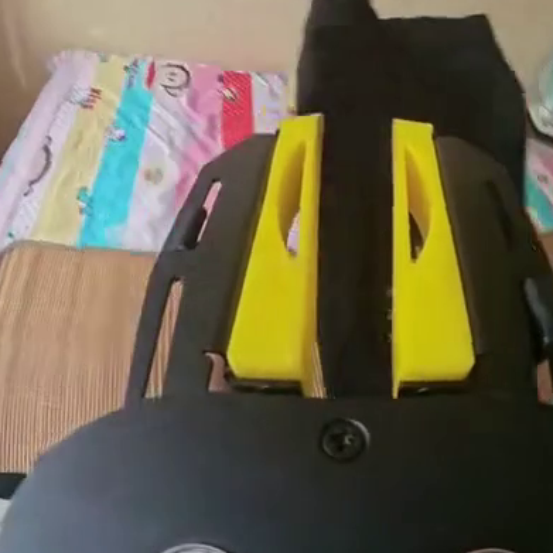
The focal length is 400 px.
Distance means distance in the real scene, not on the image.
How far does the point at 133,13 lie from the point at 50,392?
3.591 ft

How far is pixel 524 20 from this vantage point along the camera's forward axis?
1.09 meters

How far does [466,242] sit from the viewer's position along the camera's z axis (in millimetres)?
79

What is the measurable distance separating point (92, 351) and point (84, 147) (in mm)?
544

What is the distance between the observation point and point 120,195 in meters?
0.90

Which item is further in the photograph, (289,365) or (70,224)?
(70,224)

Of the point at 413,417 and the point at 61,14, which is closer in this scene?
the point at 413,417

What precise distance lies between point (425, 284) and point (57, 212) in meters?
0.93

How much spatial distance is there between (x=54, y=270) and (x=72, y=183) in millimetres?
245

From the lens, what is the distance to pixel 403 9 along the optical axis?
3.545 ft

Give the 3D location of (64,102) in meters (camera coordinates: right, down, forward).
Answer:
(-0.644, -0.445, 1.028)

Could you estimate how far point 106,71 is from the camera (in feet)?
3.71

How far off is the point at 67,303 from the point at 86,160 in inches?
15.51

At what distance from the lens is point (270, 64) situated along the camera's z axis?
126.0 centimetres

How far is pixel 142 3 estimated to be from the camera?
1038 millimetres

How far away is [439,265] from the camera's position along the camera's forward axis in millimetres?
77

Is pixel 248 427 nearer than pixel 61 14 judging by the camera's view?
Yes

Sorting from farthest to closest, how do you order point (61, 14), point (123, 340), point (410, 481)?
point (61, 14)
point (123, 340)
point (410, 481)

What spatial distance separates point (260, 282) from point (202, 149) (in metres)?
1.00

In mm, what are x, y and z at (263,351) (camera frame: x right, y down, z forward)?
(-2, 14, 74)

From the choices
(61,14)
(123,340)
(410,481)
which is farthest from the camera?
(61,14)

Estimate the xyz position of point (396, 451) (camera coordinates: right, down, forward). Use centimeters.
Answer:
(1.6, 2.6, 5.5)

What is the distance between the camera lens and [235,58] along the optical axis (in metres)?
1.23
